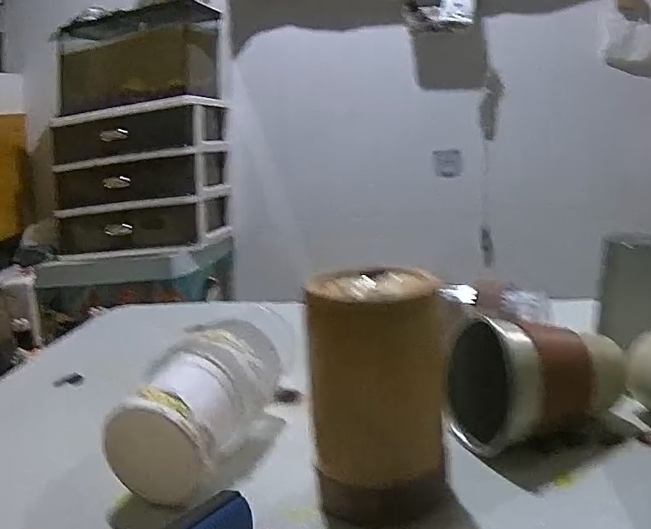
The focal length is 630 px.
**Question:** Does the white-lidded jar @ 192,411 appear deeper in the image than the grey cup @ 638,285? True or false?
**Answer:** false

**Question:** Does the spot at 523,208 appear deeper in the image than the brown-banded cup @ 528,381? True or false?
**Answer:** true

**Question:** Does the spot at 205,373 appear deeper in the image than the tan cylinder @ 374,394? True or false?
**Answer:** true

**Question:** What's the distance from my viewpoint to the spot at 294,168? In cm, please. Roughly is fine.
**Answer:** 135 centimetres

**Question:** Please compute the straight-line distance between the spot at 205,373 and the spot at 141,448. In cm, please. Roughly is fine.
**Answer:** 6 centimetres

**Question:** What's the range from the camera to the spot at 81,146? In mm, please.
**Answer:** 1185 millimetres

